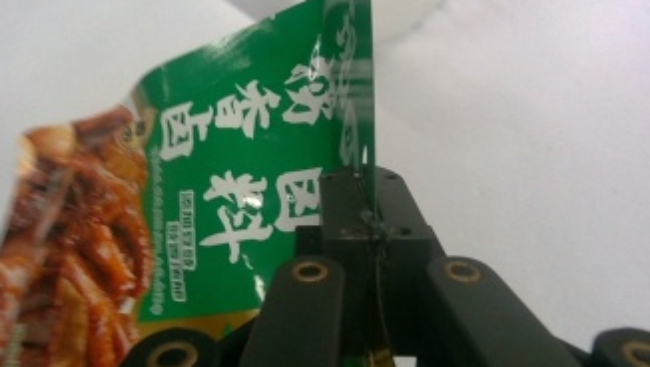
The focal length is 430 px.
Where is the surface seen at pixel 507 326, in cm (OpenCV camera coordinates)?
(2.5, 1.9, 5.9)

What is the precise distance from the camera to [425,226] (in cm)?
8.6

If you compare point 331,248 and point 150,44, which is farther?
point 150,44

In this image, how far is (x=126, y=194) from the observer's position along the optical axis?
19.5cm

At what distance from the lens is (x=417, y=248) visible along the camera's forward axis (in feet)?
0.265

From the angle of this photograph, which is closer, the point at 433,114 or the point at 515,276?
the point at 515,276

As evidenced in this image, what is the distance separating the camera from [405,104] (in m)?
0.233

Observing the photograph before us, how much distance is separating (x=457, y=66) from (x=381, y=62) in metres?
0.043

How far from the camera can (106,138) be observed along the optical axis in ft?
0.696

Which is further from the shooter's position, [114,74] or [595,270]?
[114,74]

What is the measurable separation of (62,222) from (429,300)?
0.186 m

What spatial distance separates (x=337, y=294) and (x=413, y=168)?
0.158 metres

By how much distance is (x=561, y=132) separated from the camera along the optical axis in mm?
224

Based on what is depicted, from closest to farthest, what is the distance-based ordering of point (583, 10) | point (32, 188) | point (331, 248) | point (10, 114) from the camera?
point (331, 248) < point (32, 188) < point (10, 114) < point (583, 10)

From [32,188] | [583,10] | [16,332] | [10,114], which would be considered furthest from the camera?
[583,10]

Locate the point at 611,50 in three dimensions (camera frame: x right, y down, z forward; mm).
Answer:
(164, -76, 247)

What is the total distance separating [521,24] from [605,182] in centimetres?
10.6

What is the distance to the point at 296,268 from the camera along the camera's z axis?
74 mm

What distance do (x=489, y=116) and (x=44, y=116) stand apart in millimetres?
242

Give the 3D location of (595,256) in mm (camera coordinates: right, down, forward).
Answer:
(122, 33, 196)

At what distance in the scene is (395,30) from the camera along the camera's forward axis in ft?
0.801

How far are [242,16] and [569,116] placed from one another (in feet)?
0.641

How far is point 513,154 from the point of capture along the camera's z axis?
0.219m
